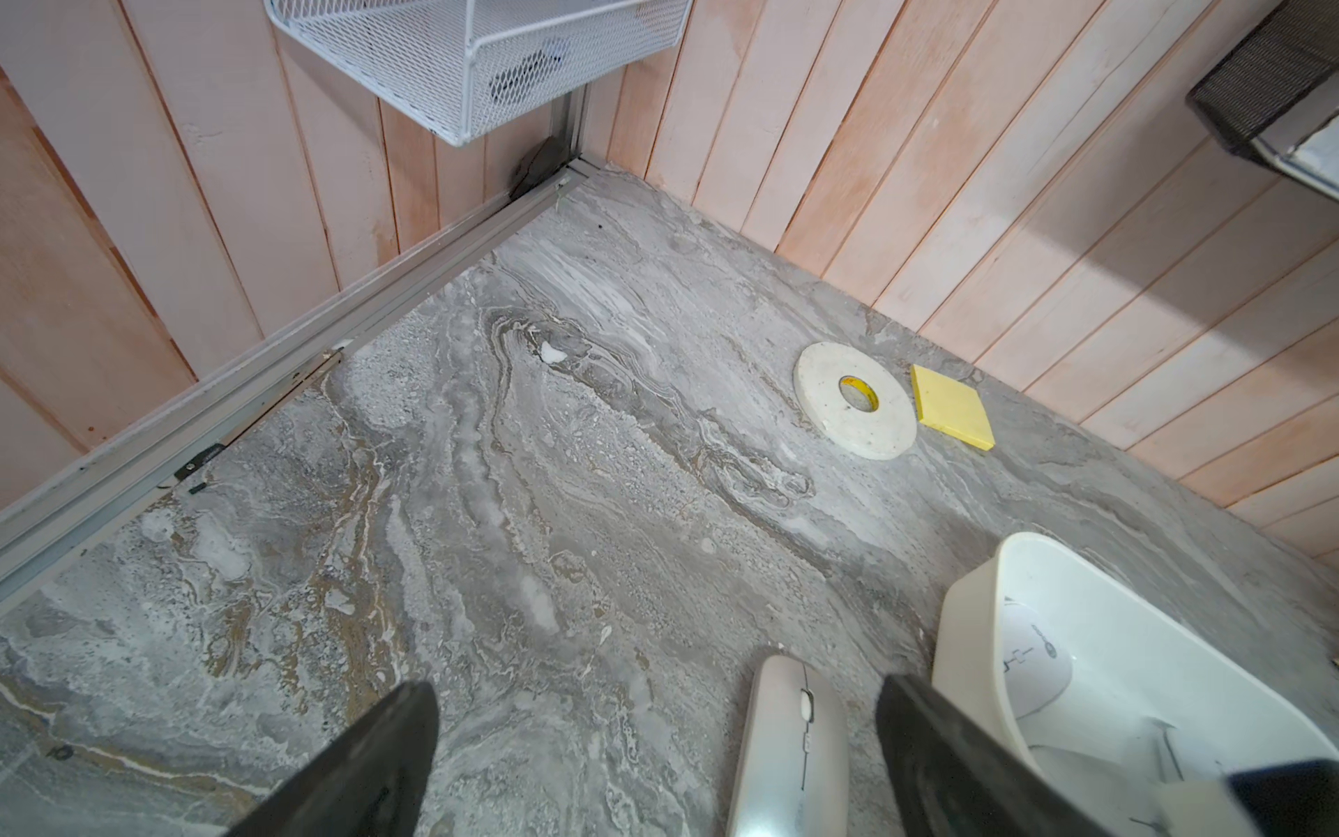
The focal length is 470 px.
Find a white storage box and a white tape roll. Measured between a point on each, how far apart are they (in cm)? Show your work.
White storage box: pixel (467, 62), depth ≈ 21.5 cm
White tape roll: pixel (872, 428), depth ≈ 40.8 cm
Offset in the image plane ≈ 31.6 cm
Depth offset = 40.8 − 21.5 = 19.3 cm
Distance = √(offset in the image plane² + depth offset²) = √(31.6² + 19.3²) = 37.0 cm
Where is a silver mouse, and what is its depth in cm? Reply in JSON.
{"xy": [792, 777], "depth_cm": 22.1}
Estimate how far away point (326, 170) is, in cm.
33.3
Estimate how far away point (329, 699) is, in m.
0.209
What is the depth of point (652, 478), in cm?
32.6
